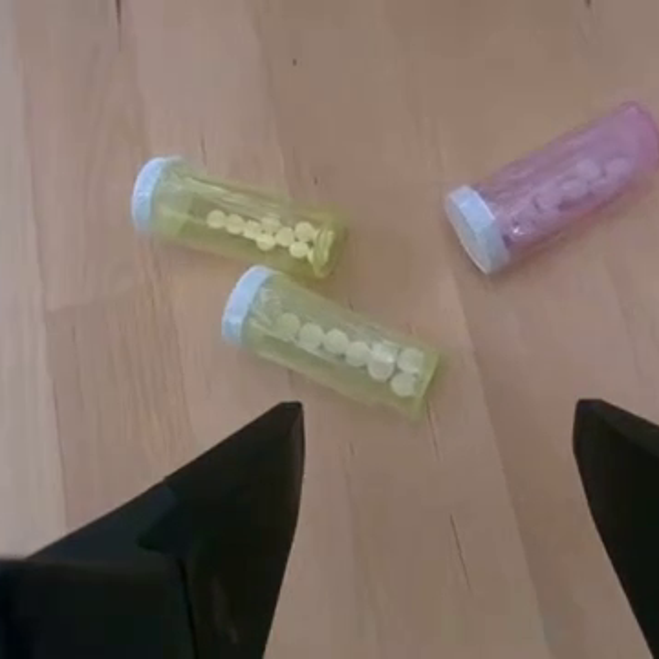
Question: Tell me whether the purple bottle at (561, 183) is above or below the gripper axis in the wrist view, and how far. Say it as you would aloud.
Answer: up: four centimetres

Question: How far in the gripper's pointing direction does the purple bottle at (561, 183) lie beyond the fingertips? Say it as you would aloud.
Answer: seven centimetres

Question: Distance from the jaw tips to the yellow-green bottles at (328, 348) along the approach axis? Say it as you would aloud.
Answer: six centimetres

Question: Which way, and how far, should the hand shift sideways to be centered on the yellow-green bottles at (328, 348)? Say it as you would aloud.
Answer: left: three centimetres

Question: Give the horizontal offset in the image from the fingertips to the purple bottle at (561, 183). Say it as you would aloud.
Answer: right: four centimetres

